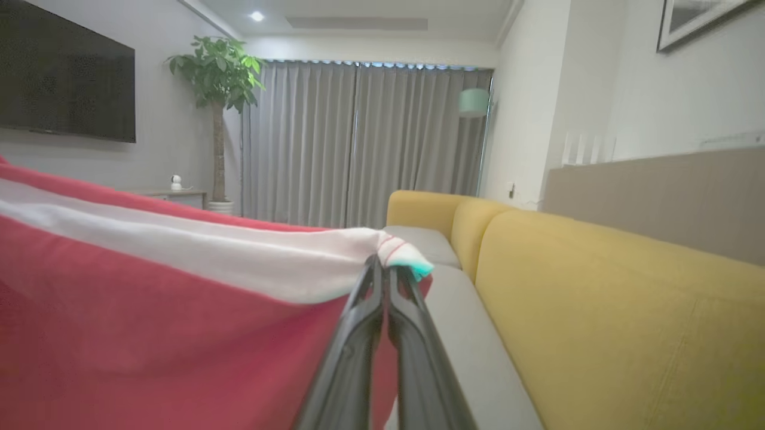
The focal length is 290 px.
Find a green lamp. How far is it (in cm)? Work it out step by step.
Position in the image: (474, 101)
Opposite edges: (458, 103), (487, 103)
Apparent size = 487 - 458 = 29 px
Physical size ≈ 27.7 cm
Depth = focal length × physical size / apparent size = 290 × 27.7 / 29 = 277.0 cm
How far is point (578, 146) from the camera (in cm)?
145.4
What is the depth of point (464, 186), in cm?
354.4
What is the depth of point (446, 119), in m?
3.44
